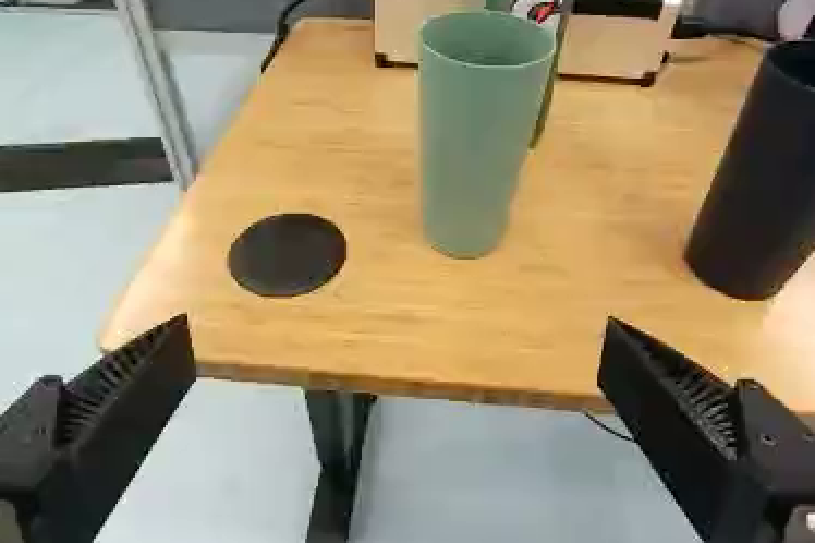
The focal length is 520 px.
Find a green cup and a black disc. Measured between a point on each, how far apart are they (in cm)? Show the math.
Green cup: pixel (473, 134), depth: about 33.3 cm
Black disc: pixel (288, 254), depth: about 41.6 cm
Offset across the image: about 16.0 cm
Depth offset = 41.6 - 33.3 = 8.3 cm
Straight-line distance = sqrt(offset across the image^2 + depth offset^2) = sqrt(16.0^2 + 8.3^2) = 18.0 cm
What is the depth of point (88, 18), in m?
2.521
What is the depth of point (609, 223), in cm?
44.9
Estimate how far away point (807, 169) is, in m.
0.304
